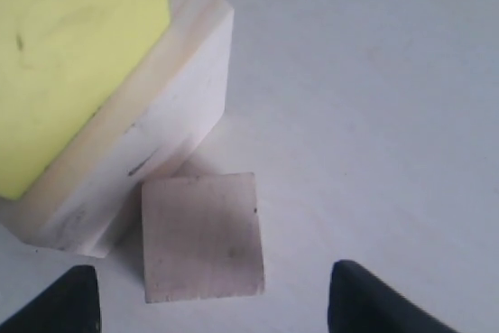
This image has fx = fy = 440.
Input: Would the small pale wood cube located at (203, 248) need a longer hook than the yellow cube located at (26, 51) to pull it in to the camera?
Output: Yes.
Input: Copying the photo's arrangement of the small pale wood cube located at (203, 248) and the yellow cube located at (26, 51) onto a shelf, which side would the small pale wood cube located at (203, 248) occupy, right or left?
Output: Right.
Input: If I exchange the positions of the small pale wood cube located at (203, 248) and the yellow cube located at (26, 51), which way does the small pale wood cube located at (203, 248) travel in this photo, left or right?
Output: Left.
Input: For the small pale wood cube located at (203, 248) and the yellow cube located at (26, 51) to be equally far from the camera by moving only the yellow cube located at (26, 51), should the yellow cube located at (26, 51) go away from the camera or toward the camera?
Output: Away from the camera.
